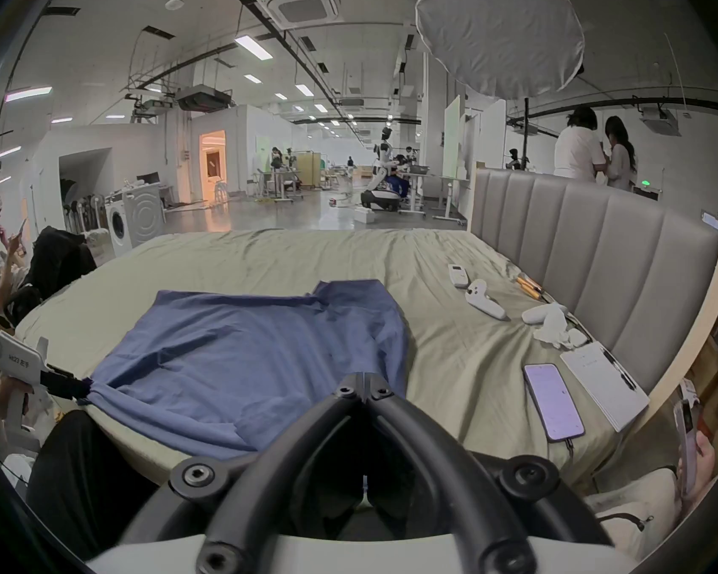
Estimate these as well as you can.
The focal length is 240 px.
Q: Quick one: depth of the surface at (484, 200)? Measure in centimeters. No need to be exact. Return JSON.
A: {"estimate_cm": 96}
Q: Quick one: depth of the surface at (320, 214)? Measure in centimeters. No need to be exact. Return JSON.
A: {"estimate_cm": 410}
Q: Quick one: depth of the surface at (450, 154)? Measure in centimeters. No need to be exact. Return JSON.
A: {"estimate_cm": 360}
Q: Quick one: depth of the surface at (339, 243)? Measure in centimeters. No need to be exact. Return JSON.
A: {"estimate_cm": 98}
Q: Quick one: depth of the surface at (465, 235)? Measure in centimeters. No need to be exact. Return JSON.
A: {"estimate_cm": 109}
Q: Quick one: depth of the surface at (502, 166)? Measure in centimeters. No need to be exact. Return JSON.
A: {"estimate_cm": 211}
